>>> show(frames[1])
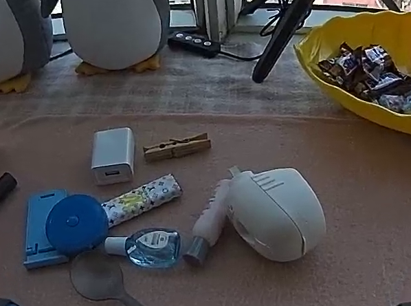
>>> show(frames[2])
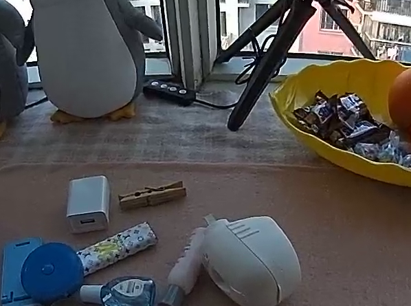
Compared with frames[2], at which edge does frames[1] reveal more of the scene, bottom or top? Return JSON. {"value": "bottom"}
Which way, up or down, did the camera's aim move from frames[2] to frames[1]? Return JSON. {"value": "down"}
